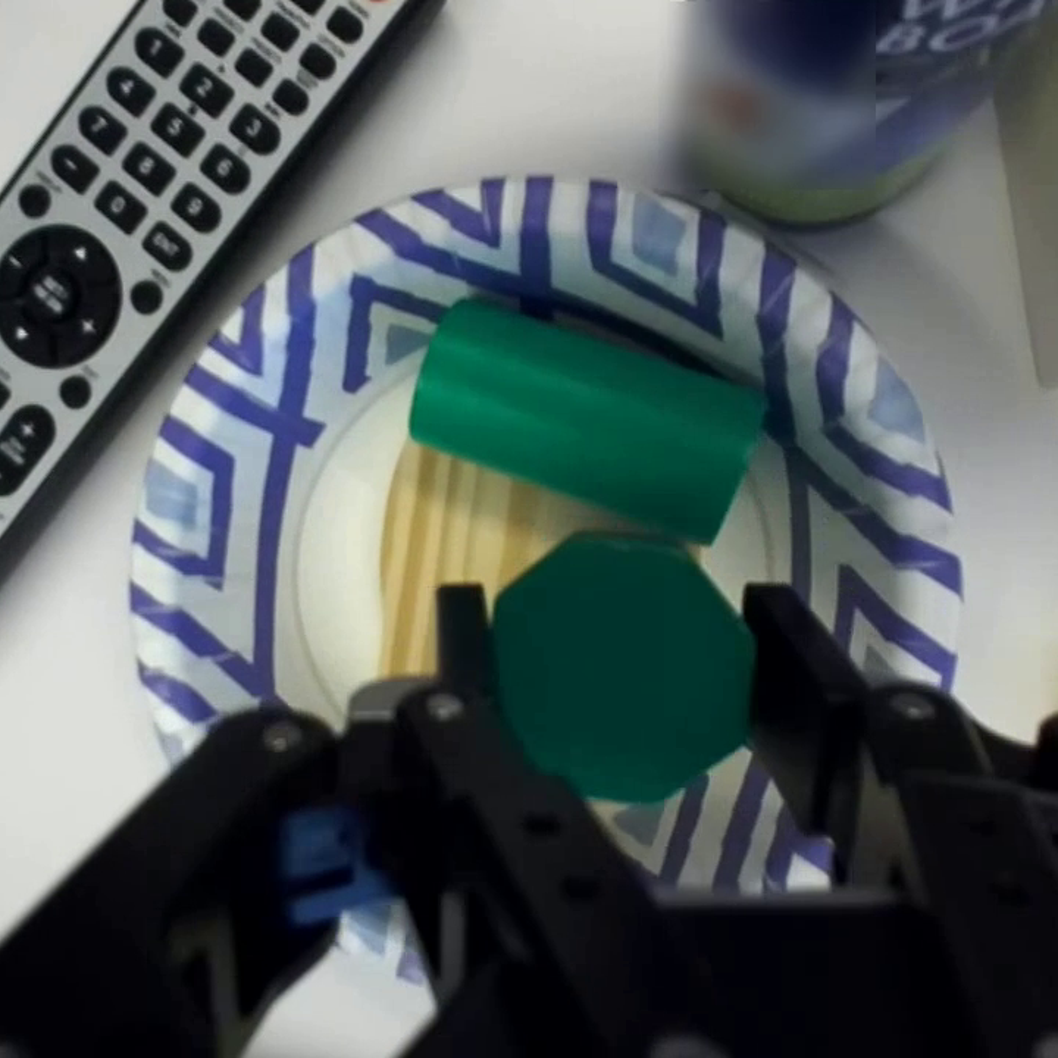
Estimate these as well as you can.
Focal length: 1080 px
hey, in this photo is the green block at (x=625, y=692) on the left or right side of the patterned bowl at (x=213, y=559)? right
To put the remote control at the patterned bowl at (x=213, y=559), which way in the frame must it move? Answer with up or down. down
Ignoring horizontal offset, is the green cylinder down or up from the green block at (x=625, y=692) in the frame? up
From the camera's view, to reach the green block at (x=625, y=692), which way must the remote control travel horizontally? right
